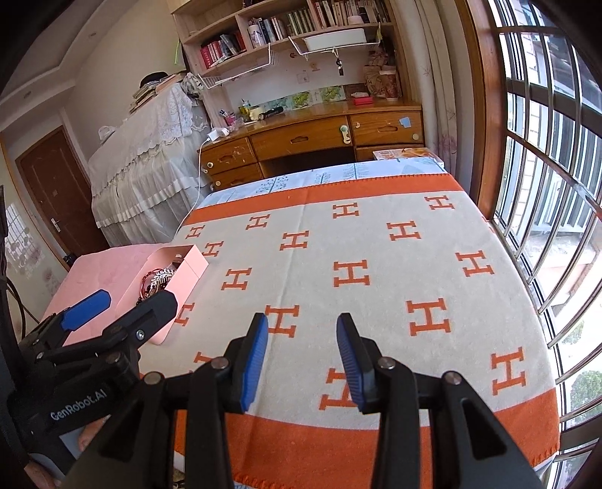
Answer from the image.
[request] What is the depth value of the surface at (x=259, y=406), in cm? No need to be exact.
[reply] 20 cm
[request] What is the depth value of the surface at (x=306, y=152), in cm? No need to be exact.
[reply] 104 cm
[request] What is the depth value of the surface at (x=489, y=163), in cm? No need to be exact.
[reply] 58 cm
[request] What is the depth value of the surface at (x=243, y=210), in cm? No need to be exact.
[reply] 51 cm
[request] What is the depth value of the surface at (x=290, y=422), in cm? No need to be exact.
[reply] 18 cm
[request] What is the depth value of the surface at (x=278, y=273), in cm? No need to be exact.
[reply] 33 cm
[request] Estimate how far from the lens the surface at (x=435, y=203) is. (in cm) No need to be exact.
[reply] 35 cm
